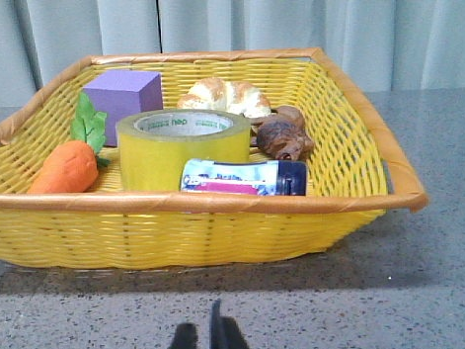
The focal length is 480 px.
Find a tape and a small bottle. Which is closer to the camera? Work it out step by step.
Tape: at (183, 148), depth ~ 35.5 cm
Small bottle: at (242, 177), depth ~ 30.0 cm
Depths: 30.0 < 35.5
Closer to the camera: small bottle
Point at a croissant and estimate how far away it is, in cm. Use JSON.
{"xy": [223, 95], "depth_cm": 48.7}
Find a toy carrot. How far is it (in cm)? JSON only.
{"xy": [65, 167], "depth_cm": 37.7}
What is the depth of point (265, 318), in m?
0.258
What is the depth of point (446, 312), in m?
0.254
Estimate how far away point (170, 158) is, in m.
0.358
